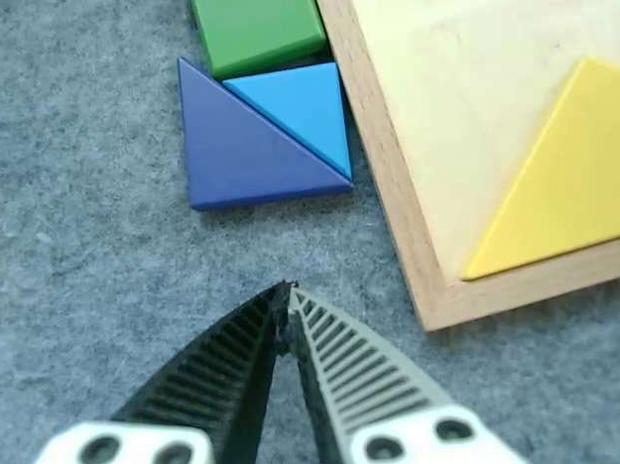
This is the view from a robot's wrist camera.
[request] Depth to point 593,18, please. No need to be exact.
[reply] Around 5 inches.
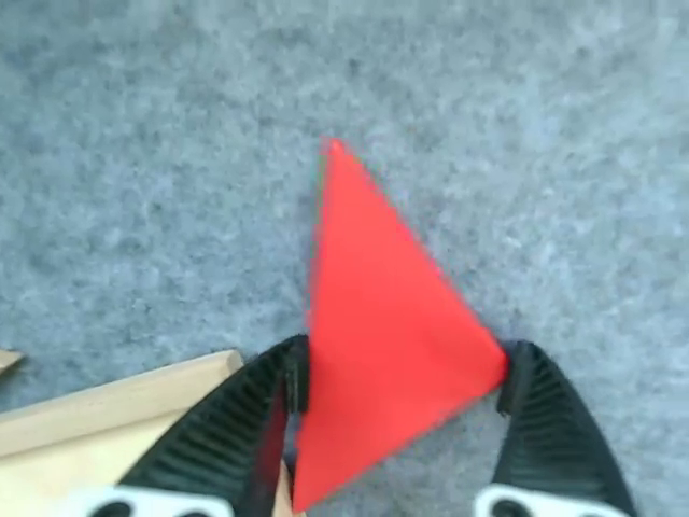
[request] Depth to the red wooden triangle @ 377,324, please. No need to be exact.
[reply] Around 4 inches.
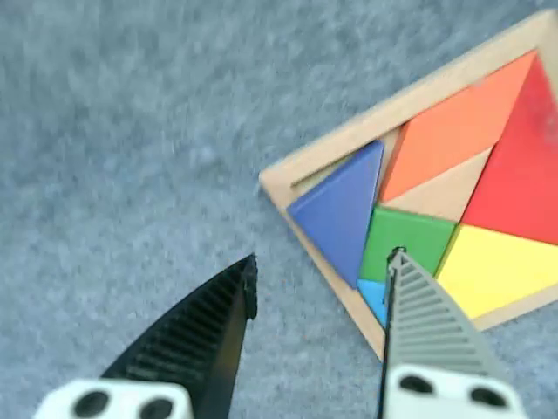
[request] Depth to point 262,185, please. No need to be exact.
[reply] Around 7 inches.
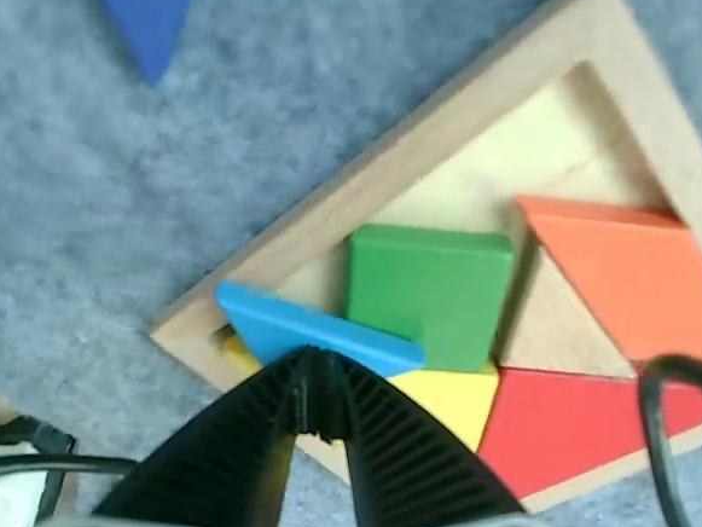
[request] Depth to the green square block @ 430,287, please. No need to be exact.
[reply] Around 5 inches.
